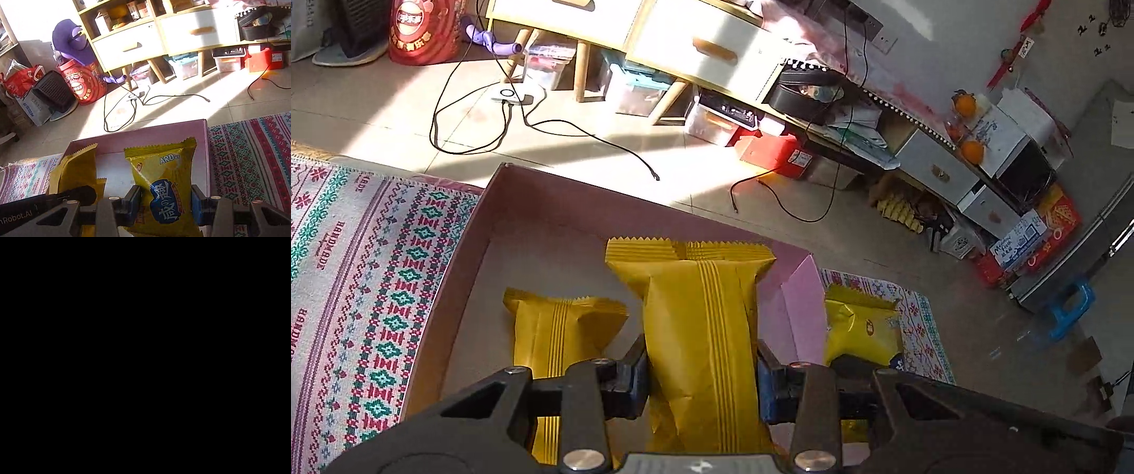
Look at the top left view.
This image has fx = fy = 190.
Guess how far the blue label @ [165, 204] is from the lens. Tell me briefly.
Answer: The z-distance from the camera to the blue label @ [165, 204] is 11.2 centimetres.
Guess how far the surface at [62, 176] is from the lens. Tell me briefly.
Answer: The z-distance from the camera to the surface at [62, 176] is 16.5 centimetres.
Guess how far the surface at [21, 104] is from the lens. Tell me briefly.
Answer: The z-distance from the camera to the surface at [21, 104] is 127.2 centimetres.
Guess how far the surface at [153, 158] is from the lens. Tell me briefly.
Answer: The z-distance from the camera to the surface at [153, 158] is 13.3 centimetres.
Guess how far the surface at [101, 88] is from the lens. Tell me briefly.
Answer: The z-distance from the camera to the surface at [101, 88] is 127.8 centimetres.
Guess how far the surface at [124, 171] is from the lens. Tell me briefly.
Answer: The z-distance from the camera to the surface at [124, 171] is 29.1 centimetres.
